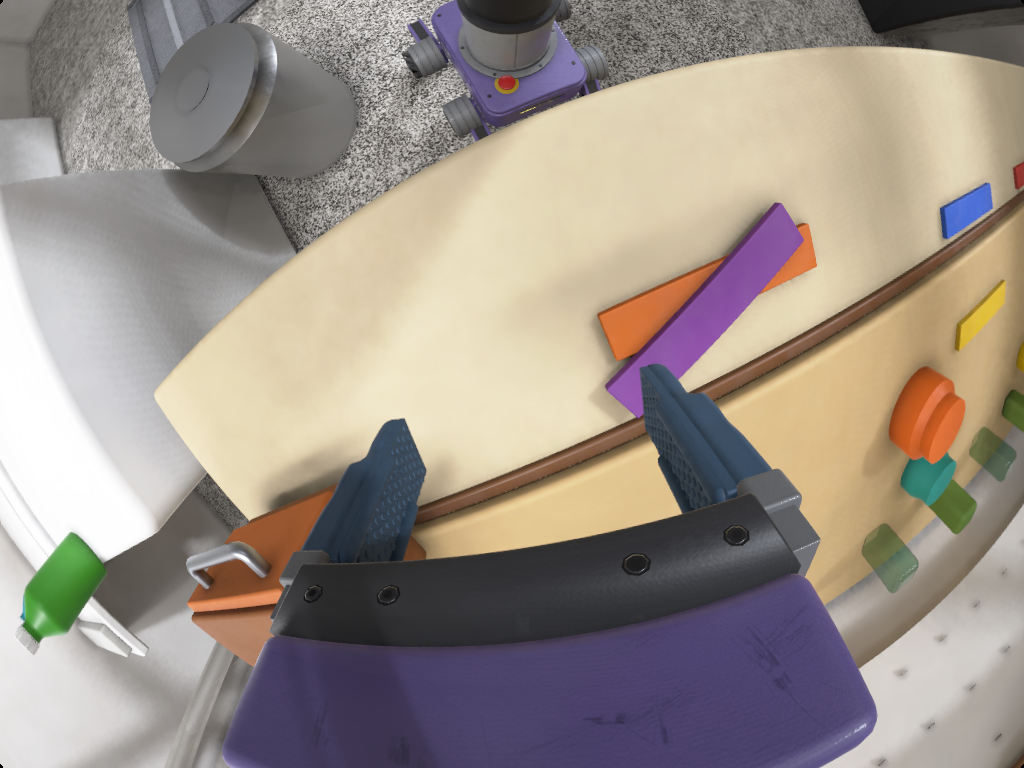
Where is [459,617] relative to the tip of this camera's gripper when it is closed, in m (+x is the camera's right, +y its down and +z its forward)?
(-0.014, 0.021, -0.100)

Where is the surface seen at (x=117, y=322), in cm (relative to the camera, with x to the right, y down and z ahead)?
(-67.9, -10.6, 40.4)

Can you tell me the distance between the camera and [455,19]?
521 millimetres

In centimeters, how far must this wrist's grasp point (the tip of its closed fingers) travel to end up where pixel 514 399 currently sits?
23.2

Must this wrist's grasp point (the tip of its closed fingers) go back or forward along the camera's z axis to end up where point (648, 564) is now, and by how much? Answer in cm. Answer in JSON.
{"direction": "back", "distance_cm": 9.9}

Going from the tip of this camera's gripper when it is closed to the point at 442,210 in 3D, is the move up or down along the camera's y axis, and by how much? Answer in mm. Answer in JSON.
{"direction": "up", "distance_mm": 166}

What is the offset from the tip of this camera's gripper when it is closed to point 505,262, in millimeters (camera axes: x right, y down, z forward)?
(-11, -123, 175)

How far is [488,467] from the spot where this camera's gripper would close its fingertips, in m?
0.280

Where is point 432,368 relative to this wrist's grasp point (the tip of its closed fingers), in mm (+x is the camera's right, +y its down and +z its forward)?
(-83, -31, 216)

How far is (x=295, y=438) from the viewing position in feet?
1.317

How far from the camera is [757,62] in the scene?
232 mm

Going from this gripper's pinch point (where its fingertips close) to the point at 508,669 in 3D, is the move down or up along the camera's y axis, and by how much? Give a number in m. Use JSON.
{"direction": "down", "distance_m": 0.023}

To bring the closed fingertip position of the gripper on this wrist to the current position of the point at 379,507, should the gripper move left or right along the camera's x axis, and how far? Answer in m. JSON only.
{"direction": "left", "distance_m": 0.048}

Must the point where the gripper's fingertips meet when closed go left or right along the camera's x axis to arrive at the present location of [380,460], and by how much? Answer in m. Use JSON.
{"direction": "left", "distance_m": 0.051}

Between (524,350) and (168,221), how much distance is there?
869 millimetres

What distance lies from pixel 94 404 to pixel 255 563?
0.440 metres

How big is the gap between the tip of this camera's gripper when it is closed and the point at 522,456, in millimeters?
269

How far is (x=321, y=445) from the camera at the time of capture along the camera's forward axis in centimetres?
40.6

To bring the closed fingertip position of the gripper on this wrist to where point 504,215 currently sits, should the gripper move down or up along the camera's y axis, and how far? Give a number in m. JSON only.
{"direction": "up", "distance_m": 0.161}

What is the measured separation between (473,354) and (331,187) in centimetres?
102.0
